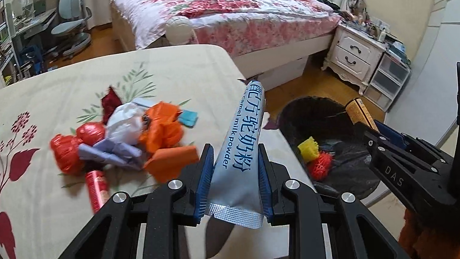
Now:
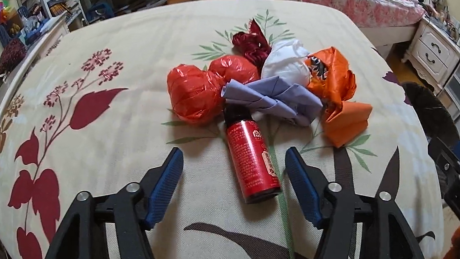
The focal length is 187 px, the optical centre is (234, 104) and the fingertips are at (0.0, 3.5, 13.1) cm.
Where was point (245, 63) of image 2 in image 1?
[97, 127]
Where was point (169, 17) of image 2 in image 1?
[69, 78]
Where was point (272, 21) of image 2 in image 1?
[141, 75]
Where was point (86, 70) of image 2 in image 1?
[14, 132]
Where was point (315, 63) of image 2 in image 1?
[145, 119]
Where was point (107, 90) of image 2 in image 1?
[28, 150]
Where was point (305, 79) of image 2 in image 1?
[135, 134]
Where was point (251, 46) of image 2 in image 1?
[109, 109]
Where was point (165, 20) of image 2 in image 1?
[67, 81]
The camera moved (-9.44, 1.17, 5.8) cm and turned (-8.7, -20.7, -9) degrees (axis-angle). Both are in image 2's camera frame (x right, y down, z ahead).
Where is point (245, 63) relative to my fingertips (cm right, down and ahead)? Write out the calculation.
In image 1: (97, 127)
Lens distortion: too large to triangulate
Depth by eye: about 14.6 cm
Right of the camera = (x - centre x) * depth / focal length = (245 - 234) * 14.6 / 187 = 0.9 cm
Down from the camera = (y - centre y) * depth / focal length = (63 - 104) * 14.6 / 187 = -3.2 cm
Offset = (right, down, depth) - fingertips = (0.9, -3.2, 14.6) - (0.0, 3.5, 13.1) = (0.9, -6.7, 1.5) cm
If I closed now, would that point be between the fingertips? no
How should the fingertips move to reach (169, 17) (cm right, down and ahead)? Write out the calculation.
In image 1: (69, 78)
Lens distortion: too large to triangulate
Depth by eye: about 28.5 cm
Right of the camera: about -11.5 cm
Down from the camera: about -15.1 cm
Offset = (right, down, depth) - fingertips = (-11.5, -15.1, 28.5) - (0.0, 3.5, 13.1) = (-11.5, -18.6, 15.4) cm
If I closed now, would that point be between the fingertips? no
